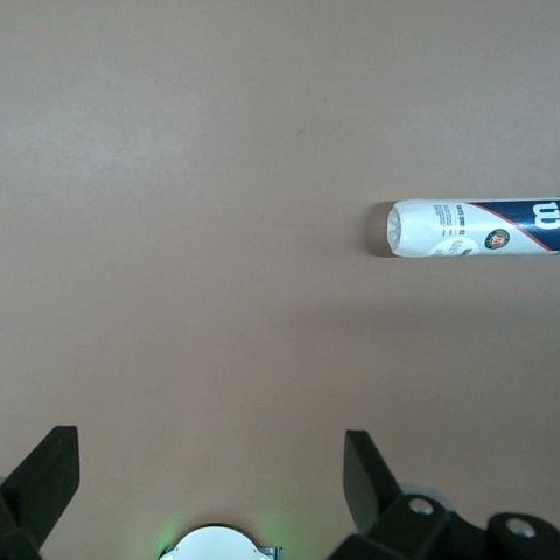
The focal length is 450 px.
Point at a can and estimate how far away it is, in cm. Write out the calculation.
Position in the image: (510, 226)
Opposite edges: (481, 201), (482, 254)
Size in the image = √((482 - 481)² + (254 - 201)²) = 53 px
Real size ≈ 6.7 cm
Distance = focal length · real size / size in the image = 450 · 6.7 / 53 = 56.9 cm
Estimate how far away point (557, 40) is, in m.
0.571
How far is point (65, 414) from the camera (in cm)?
69.8
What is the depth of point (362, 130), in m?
0.599
